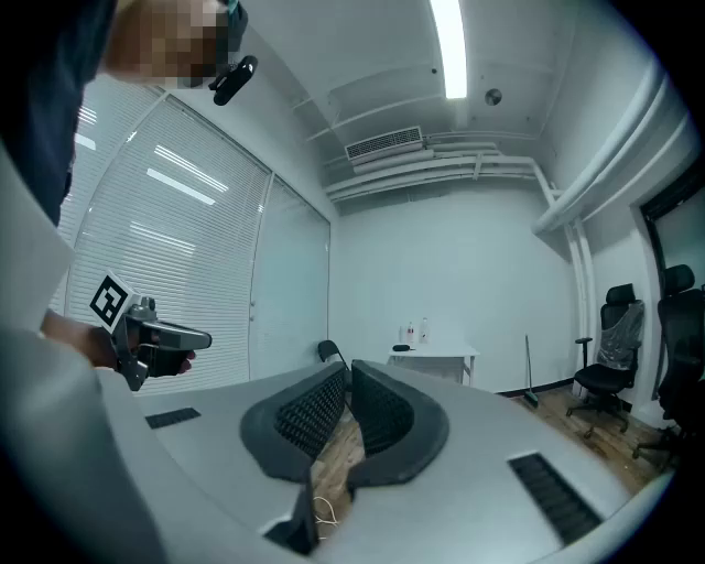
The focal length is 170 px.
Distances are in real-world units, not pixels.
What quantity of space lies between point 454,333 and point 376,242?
1.543m

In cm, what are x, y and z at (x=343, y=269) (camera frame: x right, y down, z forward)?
(-8.8, -12.4, 241.0)

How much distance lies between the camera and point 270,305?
130.6cm

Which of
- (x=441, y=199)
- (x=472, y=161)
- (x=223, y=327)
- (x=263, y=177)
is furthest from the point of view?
(x=441, y=199)

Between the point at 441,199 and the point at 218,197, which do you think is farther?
the point at 441,199

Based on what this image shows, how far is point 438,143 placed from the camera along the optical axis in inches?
63.58

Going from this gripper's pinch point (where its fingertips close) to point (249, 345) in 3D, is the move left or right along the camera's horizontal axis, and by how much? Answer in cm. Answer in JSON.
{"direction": "left", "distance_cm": 72.6}

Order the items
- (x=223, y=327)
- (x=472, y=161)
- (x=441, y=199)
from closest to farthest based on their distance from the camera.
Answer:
(x=223, y=327) < (x=472, y=161) < (x=441, y=199)

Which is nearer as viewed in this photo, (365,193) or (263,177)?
(263,177)

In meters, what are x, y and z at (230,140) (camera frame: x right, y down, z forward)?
(-0.932, -1.084, 0.911)

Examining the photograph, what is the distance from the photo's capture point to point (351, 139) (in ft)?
6.341

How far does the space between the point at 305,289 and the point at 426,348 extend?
4.613ft

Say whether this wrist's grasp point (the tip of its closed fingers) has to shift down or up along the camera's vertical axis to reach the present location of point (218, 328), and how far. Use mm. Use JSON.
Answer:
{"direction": "down", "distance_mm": 274}

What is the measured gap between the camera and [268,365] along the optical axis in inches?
47.10

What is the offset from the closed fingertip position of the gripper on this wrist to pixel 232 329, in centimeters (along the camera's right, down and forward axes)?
(-78.5, 30.3, 86.4)

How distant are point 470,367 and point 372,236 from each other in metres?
1.972

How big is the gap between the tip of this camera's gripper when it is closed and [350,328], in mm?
2183

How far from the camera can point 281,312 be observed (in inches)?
55.42

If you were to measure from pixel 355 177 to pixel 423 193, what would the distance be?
1.026 metres

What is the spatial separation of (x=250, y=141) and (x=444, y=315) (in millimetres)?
2689

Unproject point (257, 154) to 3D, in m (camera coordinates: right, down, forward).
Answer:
(-0.809, -1.085, 1.153)

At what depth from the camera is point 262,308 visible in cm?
122.7

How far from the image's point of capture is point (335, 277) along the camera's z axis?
7.577 ft

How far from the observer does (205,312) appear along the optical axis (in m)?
0.817

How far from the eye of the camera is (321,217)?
84.33 inches

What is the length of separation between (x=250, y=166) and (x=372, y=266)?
1.790 m

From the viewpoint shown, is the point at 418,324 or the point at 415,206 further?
the point at 415,206
